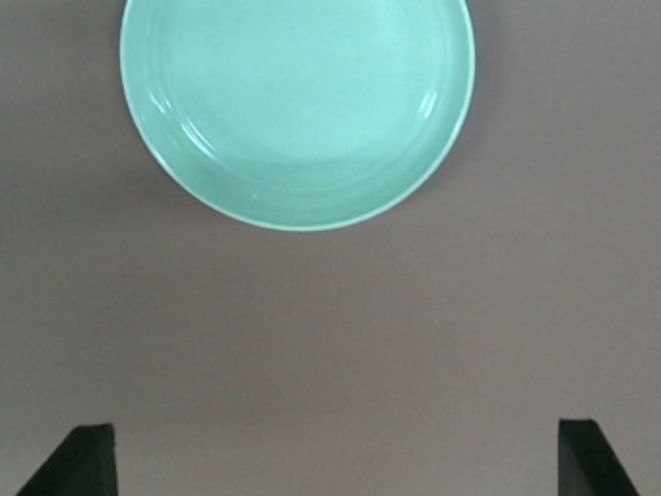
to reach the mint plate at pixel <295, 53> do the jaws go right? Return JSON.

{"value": false}

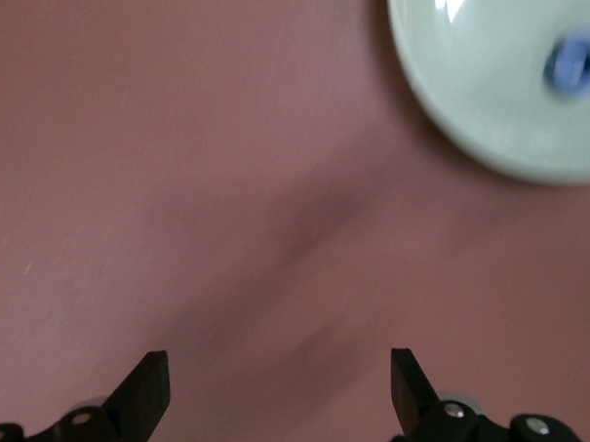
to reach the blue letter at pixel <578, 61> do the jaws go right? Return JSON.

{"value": true}

